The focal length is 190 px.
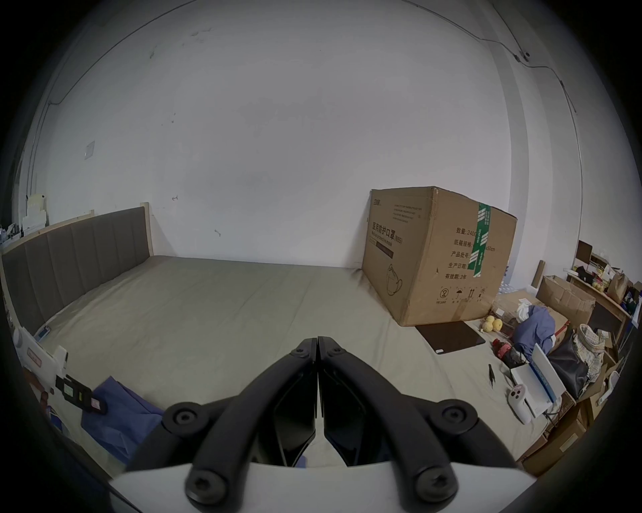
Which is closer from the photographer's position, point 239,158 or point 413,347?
point 413,347

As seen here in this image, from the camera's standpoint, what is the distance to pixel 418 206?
58.2cm

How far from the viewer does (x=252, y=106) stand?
851 millimetres

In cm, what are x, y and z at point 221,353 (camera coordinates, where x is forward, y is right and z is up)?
(42.8, -27.1, -26.3)

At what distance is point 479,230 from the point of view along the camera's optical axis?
53.5 centimetres

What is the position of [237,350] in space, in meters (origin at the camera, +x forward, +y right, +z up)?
(0.453, -0.231, -0.259)

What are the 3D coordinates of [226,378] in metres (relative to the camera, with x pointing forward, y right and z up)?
(0.358, -0.227, -0.290)

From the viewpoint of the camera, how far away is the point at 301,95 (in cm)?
85.1

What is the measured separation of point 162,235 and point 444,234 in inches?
63.70

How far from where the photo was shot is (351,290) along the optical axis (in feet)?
2.929

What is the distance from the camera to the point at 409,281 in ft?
2.032

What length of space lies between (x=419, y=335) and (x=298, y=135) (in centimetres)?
114.0

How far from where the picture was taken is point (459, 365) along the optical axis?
0.423 m

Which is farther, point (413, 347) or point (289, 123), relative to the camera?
point (289, 123)

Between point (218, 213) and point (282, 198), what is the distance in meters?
0.413

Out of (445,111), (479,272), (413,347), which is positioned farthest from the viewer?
(445,111)

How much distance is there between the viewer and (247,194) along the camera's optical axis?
1.024 m

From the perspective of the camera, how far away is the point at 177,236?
41.57 inches

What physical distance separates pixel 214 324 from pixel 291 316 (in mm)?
269

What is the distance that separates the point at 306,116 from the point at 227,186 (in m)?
0.622

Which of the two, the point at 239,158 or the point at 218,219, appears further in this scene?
the point at 218,219

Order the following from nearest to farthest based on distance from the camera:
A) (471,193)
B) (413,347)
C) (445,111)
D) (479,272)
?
(413,347) → (479,272) → (445,111) → (471,193)

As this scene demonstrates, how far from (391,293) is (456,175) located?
1013 millimetres
